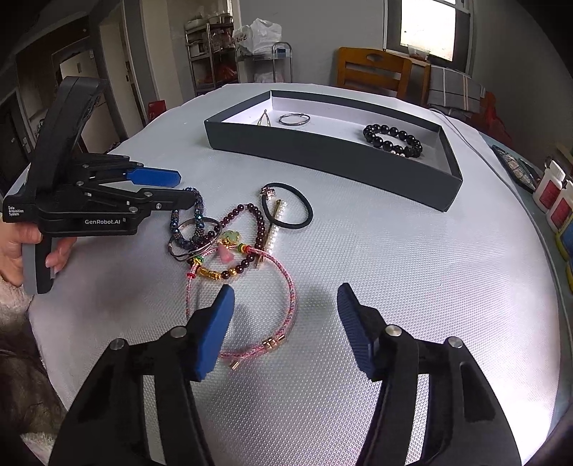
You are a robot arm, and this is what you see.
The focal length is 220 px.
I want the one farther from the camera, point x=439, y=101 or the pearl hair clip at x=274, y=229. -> point x=439, y=101
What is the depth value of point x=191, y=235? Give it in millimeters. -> 169 mm
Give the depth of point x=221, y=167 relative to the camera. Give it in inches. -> 9 in
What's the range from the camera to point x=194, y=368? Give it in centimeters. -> 6 cm
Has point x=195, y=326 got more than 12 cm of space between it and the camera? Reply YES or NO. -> NO
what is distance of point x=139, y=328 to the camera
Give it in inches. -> 5 in
